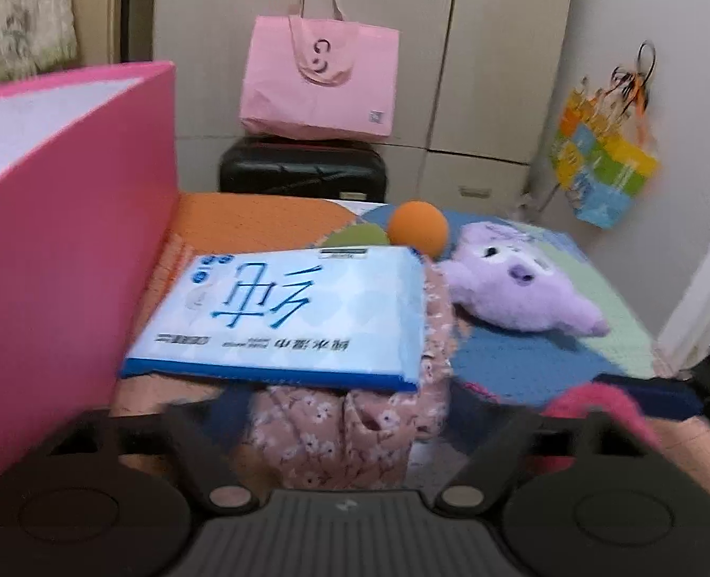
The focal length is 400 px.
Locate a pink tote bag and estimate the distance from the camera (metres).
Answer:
(319,84), 0.729 metres

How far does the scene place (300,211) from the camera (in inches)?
11.60

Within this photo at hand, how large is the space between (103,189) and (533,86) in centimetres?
109.4

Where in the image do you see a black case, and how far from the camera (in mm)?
(301,170), 747 mm

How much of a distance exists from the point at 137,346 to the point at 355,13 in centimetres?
88.1

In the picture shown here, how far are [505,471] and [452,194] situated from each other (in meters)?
1.088

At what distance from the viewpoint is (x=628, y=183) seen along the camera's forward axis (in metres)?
0.615

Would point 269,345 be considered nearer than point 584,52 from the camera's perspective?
Yes

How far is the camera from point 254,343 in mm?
139

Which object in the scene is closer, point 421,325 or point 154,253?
point 421,325

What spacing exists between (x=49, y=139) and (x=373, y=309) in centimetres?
12.6

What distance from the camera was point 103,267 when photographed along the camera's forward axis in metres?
0.139

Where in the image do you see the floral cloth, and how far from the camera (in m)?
(339, 433), 0.116 m

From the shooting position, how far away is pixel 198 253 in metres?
0.234

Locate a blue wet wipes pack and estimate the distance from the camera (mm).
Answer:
(281, 318), 147 mm

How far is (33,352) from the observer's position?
0.082 m

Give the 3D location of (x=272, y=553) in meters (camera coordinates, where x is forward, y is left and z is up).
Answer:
(0.044, 0.011, -0.036)

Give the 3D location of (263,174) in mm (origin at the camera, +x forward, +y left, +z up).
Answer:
(741, 177, 223)

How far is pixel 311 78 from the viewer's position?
2.376 ft

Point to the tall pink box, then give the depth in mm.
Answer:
[37,279], 86 mm

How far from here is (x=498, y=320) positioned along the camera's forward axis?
0.200m

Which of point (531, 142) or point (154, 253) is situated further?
point (531, 142)
